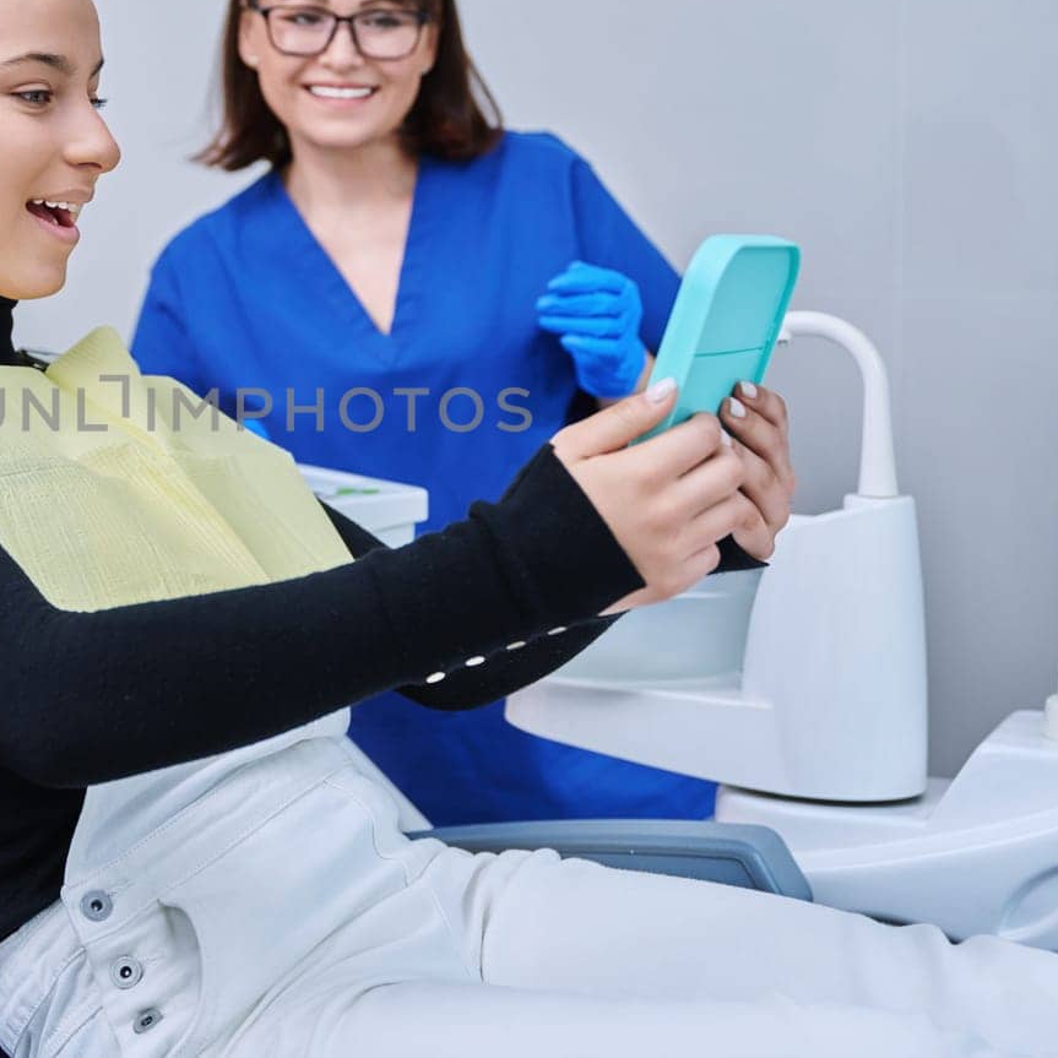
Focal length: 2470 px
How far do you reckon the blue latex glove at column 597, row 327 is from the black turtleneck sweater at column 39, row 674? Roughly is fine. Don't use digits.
Seventy-six centimetres
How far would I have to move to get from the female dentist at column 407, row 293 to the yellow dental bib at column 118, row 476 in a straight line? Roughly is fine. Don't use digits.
Fifty-eight centimetres
